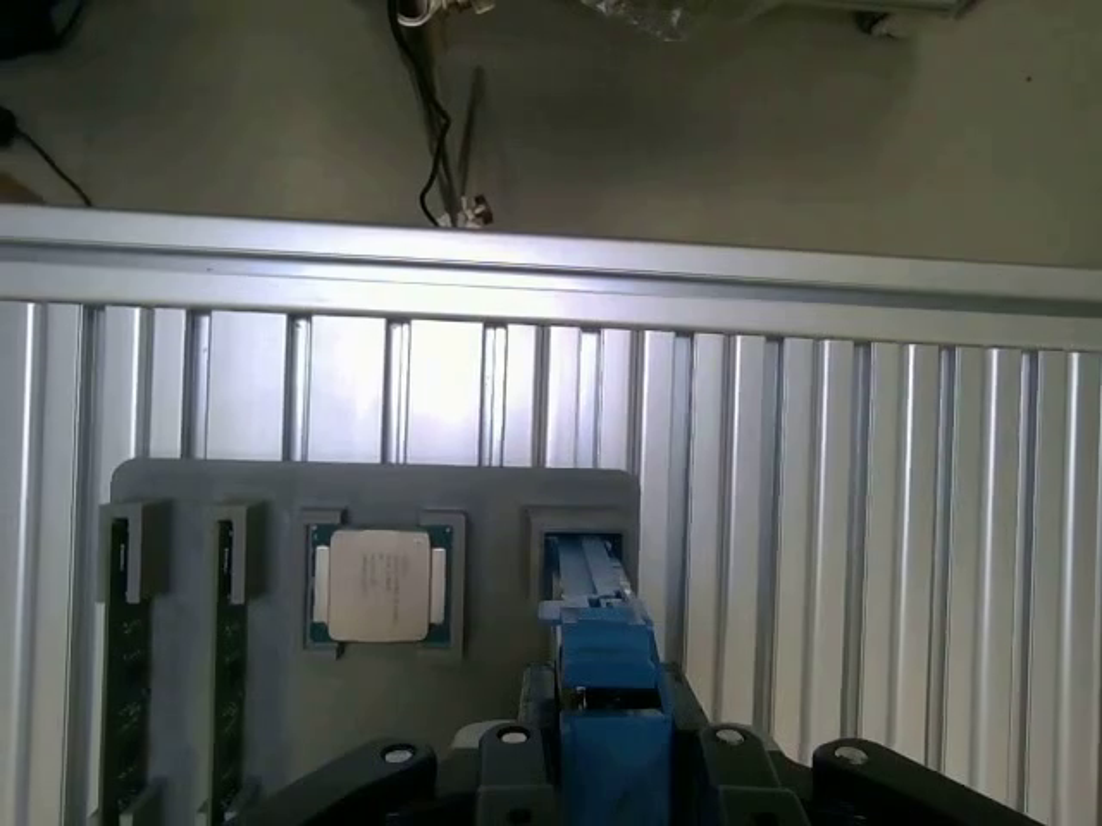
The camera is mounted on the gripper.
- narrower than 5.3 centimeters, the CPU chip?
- yes
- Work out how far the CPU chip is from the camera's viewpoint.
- Close to 25 centimeters.
